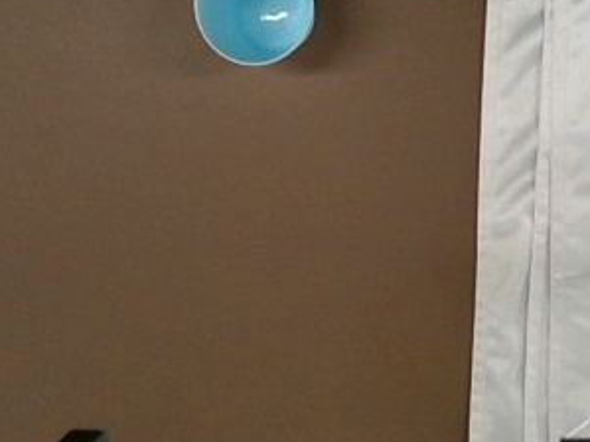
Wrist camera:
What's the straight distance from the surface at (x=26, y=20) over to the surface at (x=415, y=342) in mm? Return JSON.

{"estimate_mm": 385}

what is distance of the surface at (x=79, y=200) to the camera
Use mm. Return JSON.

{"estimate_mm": 616}

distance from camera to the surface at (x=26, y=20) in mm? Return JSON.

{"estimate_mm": 596}

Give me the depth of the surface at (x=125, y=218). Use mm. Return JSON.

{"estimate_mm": 612}

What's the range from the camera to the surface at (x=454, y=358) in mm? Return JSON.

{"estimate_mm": 592}

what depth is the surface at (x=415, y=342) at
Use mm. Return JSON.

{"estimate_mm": 594}

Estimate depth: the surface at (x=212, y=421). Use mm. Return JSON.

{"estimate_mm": 634}

